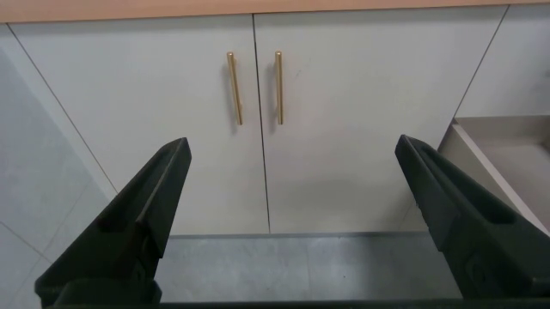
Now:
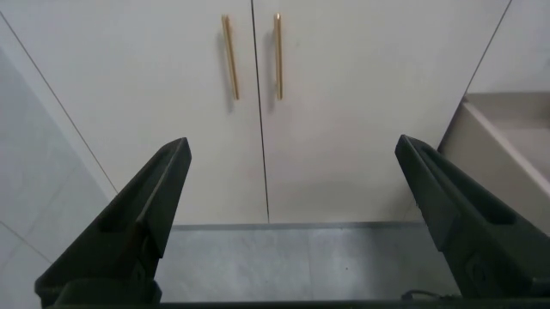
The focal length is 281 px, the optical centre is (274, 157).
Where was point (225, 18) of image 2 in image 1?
[230, 54]
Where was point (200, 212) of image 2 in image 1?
[204, 223]
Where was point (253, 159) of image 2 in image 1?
[255, 175]
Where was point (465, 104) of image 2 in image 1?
[454, 126]
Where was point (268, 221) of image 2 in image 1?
[269, 231]
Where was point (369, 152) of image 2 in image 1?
[365, 169]
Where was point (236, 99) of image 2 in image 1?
[240, 124]
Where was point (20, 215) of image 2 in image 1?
[37, 230]
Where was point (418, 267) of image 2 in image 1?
[412, 275]
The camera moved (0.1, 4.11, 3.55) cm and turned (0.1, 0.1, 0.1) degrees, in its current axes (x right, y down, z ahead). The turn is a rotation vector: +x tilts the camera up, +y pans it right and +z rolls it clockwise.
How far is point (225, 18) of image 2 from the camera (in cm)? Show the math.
Same point in image 1: (230, 54)
Lens distortion: small
Without the rotation = (230, 54) rotated by (-0.1, -0.1, -0.1) degrees = (229, 55)
Shift in y = 55 - 18 = 37 px
Pixels from centre = 55 - 157 = -102 px
Depth = (focal length · move down - pixels from centre · move ahead) / shift = (281 · 4.11 - (-102) · 3.55) / 37 = (1154.91 - (-362.1)) / 37 = 1517.01 / 37 = 41.0 cm
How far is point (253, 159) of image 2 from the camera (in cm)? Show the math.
Same point in image 1: (255, 175)
Lens distortion: small
Without the rotation = (255, 175) rotated by (-0.1, -0.1, -0.1) degrees = (255, 176)
Shift in y = 176 - 159 = 17 px
Pixels from centre = 176 - 157 = 19 px
Depth = (focal length · move down - pixels from centre · move ahead) / shift = (281 · 4.11 - 19 · 3.55) / 17 = (1154.91 - 67.45) / 17 = 1087.46 / 17 = 64.0 cm
